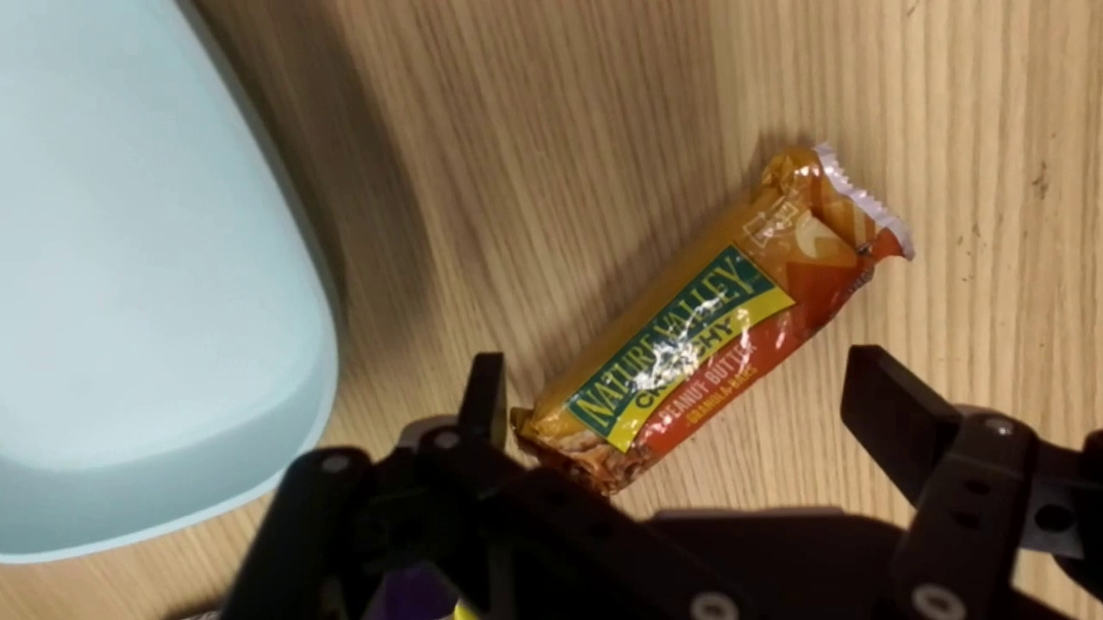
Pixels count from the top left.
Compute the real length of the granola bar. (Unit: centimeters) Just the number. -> 12.0
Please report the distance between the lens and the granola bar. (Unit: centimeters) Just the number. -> 17.6
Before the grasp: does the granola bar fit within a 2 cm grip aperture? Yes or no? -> no
